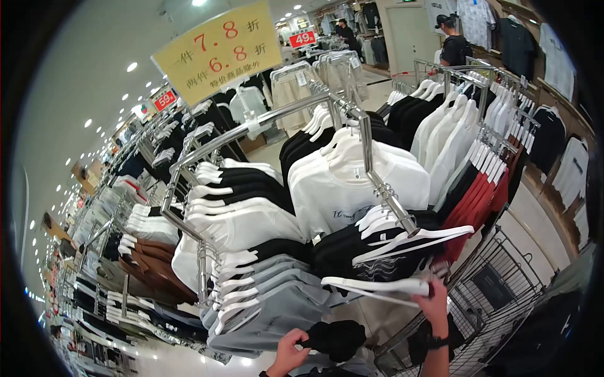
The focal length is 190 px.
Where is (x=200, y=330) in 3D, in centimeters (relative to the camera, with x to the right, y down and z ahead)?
(-43.9, 56.2, 56.2)

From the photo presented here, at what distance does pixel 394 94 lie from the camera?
1.026 m

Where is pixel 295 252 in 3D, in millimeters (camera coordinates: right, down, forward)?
(-46, 247, 797)

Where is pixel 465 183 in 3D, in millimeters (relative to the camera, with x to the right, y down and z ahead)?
(701, -49, 639)

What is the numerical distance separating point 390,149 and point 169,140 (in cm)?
215.9

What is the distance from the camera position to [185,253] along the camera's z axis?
542mm

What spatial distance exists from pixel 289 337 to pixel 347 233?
1.192 ft

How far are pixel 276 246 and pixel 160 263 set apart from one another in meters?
0.584

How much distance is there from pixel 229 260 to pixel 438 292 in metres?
0.618

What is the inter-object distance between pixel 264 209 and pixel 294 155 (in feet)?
0.813

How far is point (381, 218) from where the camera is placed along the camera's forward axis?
514 mm

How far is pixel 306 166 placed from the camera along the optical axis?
62.6 cm

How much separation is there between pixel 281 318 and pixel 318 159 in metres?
0.663

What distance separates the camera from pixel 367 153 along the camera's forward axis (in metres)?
0.458

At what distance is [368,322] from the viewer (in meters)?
1.209

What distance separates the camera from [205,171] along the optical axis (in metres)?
0.666

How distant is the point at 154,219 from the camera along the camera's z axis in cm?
72.4

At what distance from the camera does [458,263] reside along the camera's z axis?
1.161m
